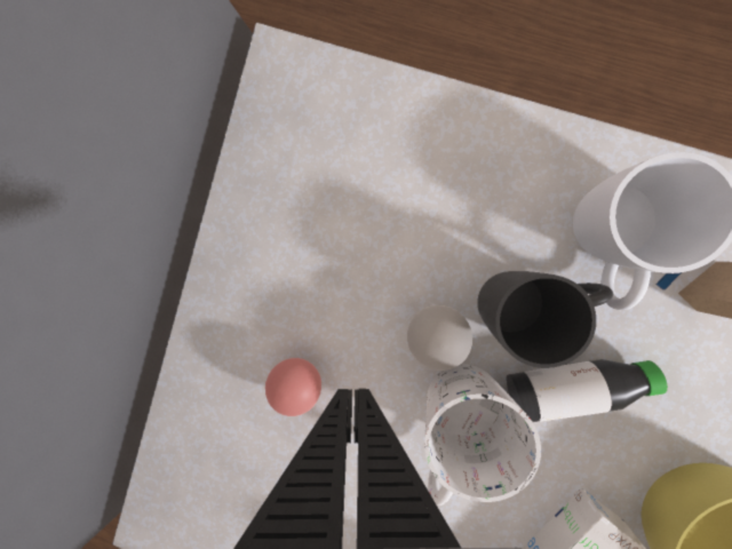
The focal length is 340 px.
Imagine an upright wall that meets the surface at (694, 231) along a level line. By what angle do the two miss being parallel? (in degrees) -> 4 degrees
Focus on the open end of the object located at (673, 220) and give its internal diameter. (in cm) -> 8.0 cm
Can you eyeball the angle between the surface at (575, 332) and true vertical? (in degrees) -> 1 degree
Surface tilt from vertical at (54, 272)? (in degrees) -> 0 degrees
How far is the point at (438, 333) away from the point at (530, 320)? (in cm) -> 10.9 cm
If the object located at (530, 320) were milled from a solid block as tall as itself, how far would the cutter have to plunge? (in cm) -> 8.5 cm
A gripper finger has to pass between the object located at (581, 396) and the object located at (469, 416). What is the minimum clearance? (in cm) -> 0.4 cm
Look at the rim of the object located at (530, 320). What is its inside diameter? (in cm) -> 6.5 cm
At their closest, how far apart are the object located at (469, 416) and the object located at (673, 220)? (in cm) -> 11.6 cm
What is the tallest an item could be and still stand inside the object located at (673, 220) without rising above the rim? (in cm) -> 7.0 cm
